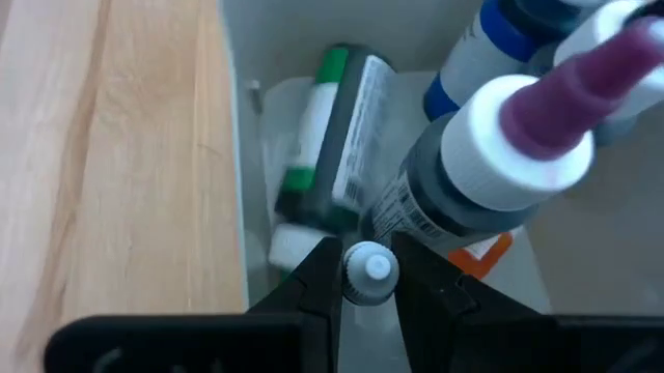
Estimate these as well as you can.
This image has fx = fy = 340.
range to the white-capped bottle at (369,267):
8.6 cm.
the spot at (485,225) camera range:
7.8 cm.
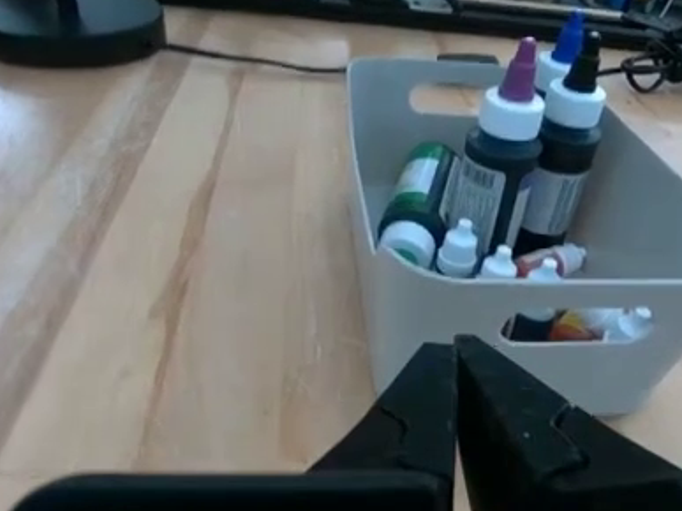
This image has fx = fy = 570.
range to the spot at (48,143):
37.8 cm.
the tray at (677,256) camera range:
23.3 cm.
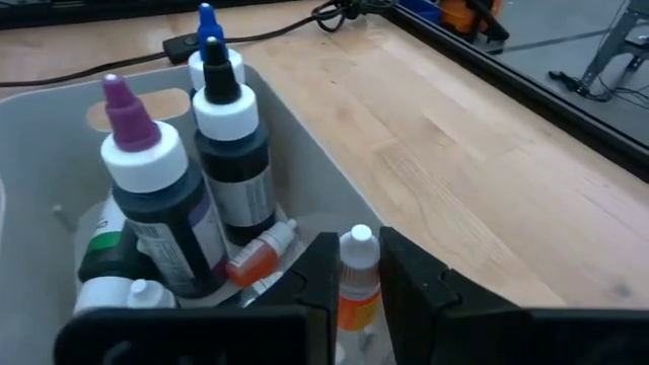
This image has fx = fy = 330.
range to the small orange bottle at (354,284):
10.3 cm.
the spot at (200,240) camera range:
14.9 cm.
